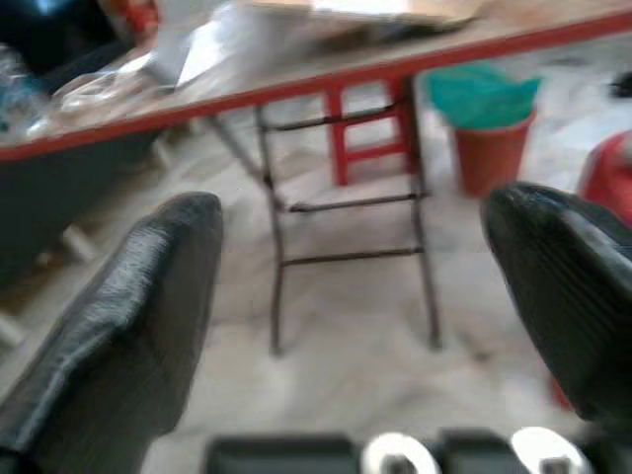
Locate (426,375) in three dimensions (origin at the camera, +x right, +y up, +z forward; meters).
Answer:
(0.267, -0.339, 0.937)

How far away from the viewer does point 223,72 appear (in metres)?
0.60

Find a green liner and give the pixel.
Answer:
(483, 127)

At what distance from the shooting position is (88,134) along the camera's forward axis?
1.916 feet

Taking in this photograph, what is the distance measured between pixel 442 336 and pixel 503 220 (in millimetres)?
1004

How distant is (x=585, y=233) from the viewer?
0.213 ft

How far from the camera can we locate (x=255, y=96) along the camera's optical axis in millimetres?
503

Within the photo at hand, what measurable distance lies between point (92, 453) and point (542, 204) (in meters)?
0.09

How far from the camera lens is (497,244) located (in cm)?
9.3

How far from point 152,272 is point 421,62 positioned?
1.518 feet

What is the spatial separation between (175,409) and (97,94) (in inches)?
29.22

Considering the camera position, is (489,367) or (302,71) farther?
(489,367)

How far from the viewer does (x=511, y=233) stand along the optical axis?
84mm

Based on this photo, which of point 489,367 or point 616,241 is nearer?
point 616,241

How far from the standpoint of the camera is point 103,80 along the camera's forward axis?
72.4 centimetres

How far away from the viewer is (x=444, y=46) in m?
0.45

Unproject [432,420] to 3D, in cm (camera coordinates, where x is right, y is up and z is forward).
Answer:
(25.6, -40.5, 85.4)

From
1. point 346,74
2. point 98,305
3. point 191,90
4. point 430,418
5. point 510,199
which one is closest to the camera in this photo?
point 98,305
